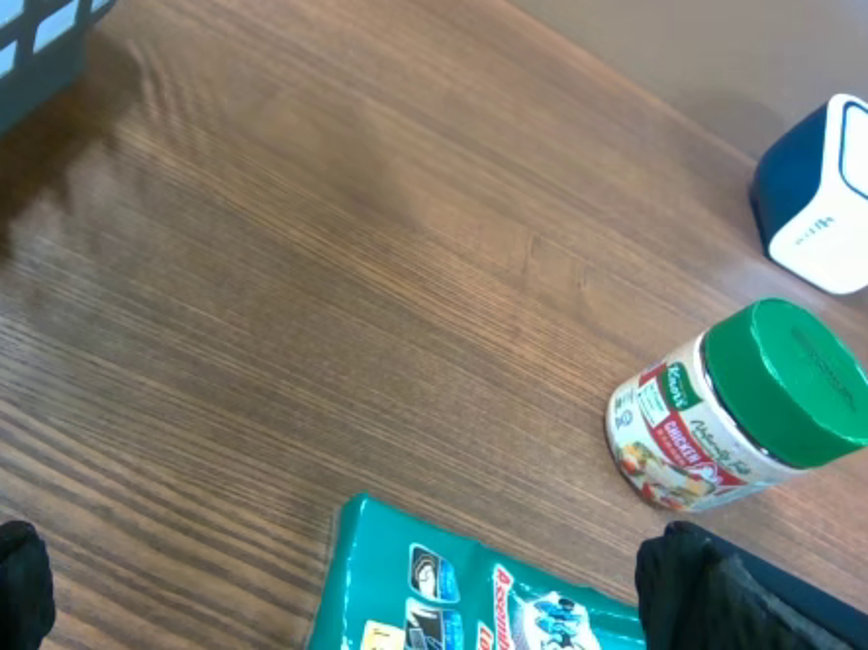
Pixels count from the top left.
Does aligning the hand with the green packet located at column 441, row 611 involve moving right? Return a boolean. true
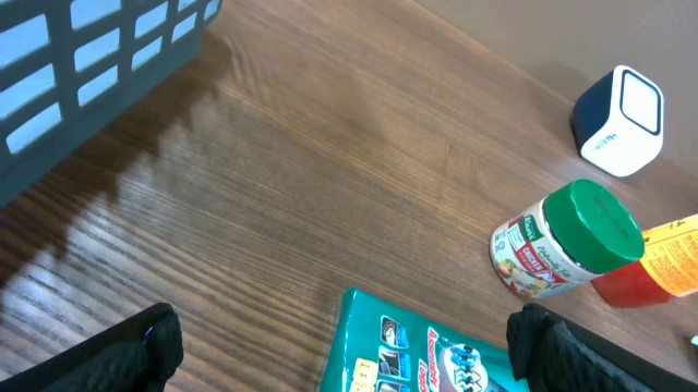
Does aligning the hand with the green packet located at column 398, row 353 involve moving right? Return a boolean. true
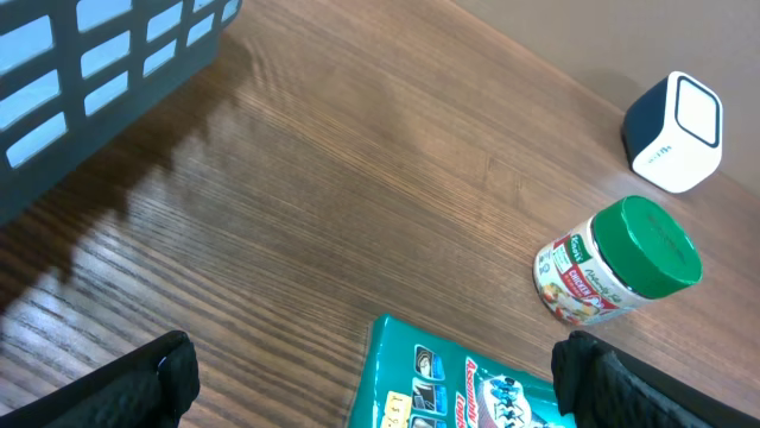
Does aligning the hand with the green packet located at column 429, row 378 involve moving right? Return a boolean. true
